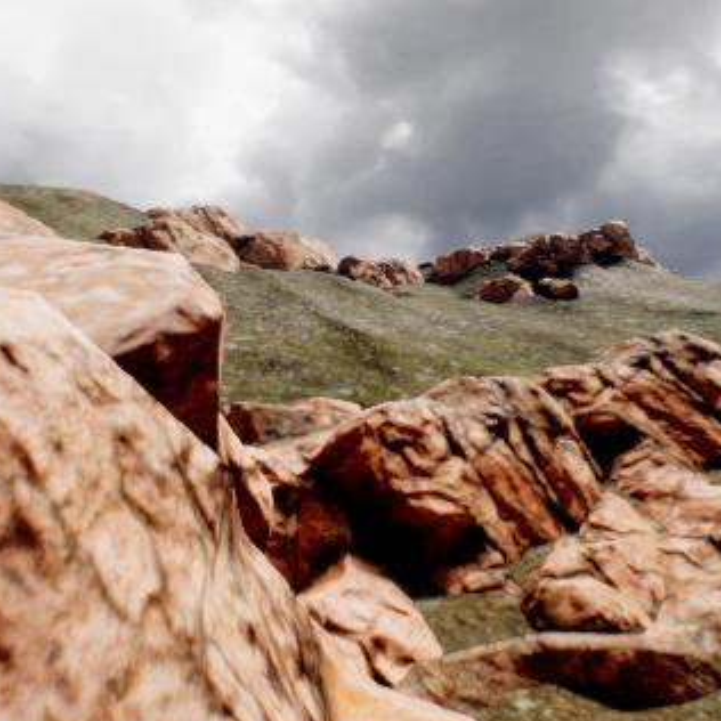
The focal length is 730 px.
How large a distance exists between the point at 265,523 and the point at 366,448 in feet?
46.8

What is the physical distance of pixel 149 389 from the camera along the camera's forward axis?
14.1 m

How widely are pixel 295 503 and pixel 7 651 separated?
25.2m

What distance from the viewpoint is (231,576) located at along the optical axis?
11.6 m

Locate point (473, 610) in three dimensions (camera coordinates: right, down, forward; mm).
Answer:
(4361, 9389, 29255)

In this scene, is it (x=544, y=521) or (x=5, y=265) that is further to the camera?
(x=544, y=521)

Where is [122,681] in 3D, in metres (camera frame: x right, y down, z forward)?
(-2.41, 3.20, 7.93)

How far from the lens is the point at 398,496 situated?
3253 centimetres

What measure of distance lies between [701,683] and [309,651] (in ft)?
53.5

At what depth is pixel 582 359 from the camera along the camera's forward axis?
66593 mm

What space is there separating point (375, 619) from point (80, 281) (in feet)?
56.4

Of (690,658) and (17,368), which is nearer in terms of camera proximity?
(17,368)

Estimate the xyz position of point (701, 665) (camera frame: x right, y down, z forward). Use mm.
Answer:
(11049, 9688, 24765)

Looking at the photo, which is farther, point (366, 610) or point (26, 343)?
point (366, 610)

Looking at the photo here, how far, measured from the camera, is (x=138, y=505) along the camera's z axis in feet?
30.3

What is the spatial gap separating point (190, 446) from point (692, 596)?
24.6 m

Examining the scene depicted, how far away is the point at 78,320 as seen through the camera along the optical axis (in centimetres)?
1382

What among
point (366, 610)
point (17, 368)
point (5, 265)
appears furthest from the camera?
point (366, 610)

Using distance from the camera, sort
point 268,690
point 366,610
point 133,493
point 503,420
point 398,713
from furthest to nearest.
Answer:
1. point 503,420
2. point 366,610
3. point 398,713
4. point 268,690
5. point 133,493

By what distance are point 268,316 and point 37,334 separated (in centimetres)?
6502

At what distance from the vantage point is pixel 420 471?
3359 cm

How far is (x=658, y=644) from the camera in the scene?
2528 centimetres

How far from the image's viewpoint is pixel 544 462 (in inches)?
1422
